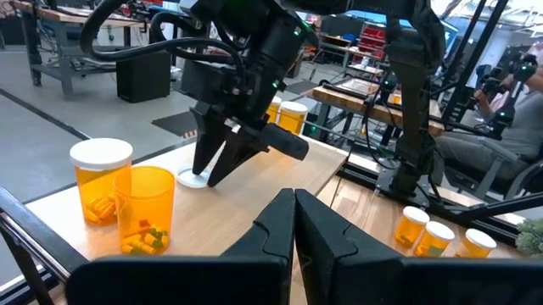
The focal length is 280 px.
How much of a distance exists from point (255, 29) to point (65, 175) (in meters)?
2.010

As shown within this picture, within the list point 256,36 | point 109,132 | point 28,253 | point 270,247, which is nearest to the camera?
point 270,247

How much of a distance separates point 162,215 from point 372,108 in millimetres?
1602

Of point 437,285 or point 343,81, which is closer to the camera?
point 437,285

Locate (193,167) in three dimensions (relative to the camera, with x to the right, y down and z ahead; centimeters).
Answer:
(-9.9, 1.5, 33.9)

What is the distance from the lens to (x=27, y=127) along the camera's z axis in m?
2.193

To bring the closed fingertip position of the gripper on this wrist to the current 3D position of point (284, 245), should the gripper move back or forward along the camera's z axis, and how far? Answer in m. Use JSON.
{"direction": "back", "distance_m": 0.046}

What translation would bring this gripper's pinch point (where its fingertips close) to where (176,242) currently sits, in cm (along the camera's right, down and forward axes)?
(-9.6, 5.9, 13.3)

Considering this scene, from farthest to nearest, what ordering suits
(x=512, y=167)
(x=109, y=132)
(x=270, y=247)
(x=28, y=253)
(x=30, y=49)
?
(x=30, y=49)
(x=109, y=132)
(x=512, y=167)
(x=28, y=253)
(x=270, y=247)

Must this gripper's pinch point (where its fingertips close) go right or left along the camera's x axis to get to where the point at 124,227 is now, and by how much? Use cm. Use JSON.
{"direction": "left", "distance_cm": 12.5}

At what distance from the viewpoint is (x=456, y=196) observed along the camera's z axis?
0.712 meters

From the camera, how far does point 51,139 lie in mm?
2103

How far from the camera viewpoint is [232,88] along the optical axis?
0.278m

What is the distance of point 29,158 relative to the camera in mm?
1837

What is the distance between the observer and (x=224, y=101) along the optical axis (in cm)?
28.4

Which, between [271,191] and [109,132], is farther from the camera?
[109,132]

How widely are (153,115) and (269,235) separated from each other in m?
3.132

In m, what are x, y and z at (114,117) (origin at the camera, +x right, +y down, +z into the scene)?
(-1.565, -0.369, 2.680)

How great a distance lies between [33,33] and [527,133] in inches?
159.46

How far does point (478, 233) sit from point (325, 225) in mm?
576

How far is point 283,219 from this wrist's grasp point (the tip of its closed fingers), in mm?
34

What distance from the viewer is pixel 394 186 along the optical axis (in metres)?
0.682

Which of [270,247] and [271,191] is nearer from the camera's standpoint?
[270,247]

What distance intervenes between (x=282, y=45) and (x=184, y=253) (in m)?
0.216

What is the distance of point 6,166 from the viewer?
173.3 cm

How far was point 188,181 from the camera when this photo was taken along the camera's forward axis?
1.071ft

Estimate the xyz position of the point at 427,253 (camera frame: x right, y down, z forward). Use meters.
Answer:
(0.277, 0.179, 0.491)
